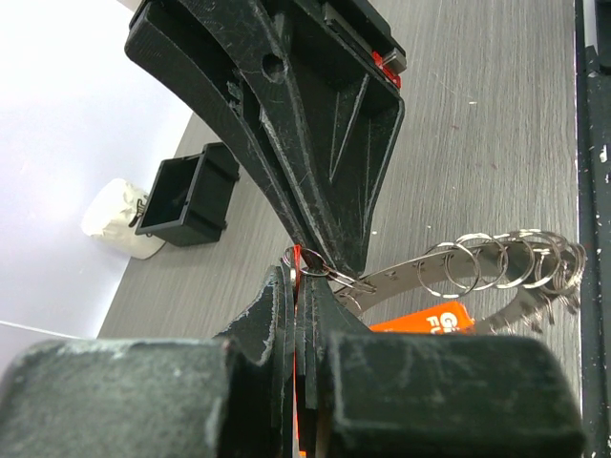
1. Based on this photo, what's the distance between point (9, 99) and point (44, 159), in centimeters? A rough figure will do. Answer in JSON.
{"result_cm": 10}
2. depth from camera for point (9, 99)
(Unit: centimeters) A rough figure will do. Answer in JSON.
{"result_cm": 59}
3. Would you say point (44, 159) is behind point (62, 344), depth-wise, from the camera's view? Answer in JSON.
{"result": true}
4. What's nearer the camera in this picture, point (49, 213) or point (210, 321)? Answer in JSON.
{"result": "point (210, 321)"}
5. the depth at point (352, 420), in centimeters? A rough figure will do. Answer in JSON.
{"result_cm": 3}
